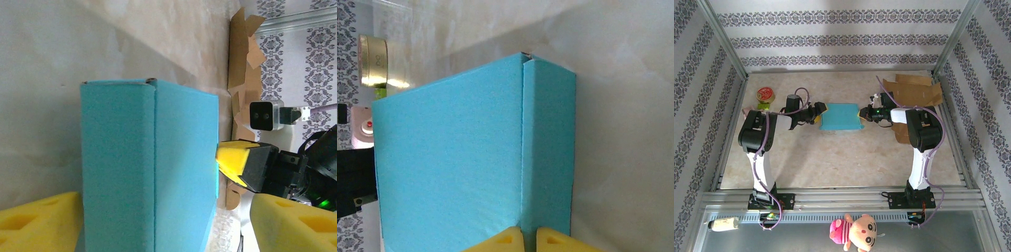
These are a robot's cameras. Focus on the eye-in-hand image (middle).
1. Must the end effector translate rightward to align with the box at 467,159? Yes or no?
No.
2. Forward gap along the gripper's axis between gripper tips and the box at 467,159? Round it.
3 centimeters.
